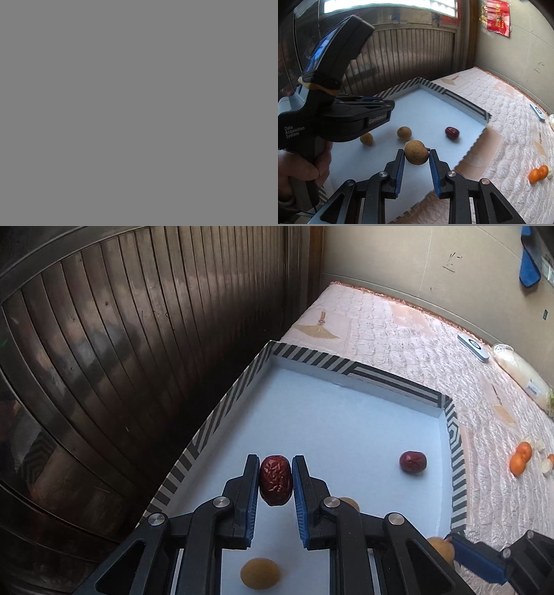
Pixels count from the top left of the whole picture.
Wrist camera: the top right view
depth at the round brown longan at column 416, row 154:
10.4cm.
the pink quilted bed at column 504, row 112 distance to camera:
25.6cm.
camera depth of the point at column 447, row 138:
19.6cm.
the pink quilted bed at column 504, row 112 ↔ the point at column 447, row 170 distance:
30.3cm.
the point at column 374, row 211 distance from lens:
3.5cm.
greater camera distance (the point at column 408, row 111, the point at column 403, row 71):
The point at column 403, row 71.
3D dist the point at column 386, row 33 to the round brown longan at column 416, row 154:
37.4cm.
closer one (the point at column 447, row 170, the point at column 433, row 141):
The point at column 447, row 170.
